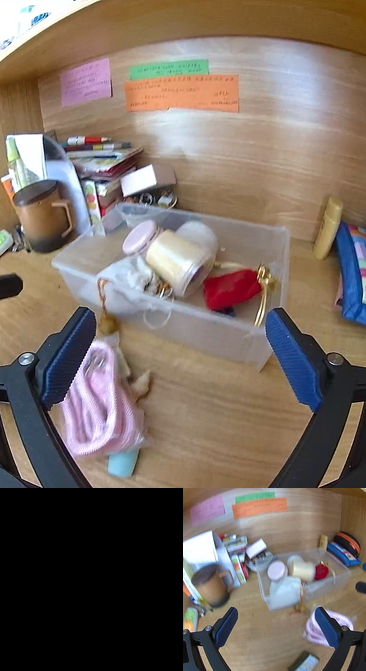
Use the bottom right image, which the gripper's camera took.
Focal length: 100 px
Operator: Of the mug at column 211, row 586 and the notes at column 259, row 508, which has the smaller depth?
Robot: the mug
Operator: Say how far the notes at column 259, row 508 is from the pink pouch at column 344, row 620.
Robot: 0.43 m
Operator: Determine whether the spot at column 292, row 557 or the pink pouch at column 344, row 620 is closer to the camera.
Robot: the pink pouch at column 344, row 620
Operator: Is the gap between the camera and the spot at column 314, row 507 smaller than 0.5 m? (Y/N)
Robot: Y
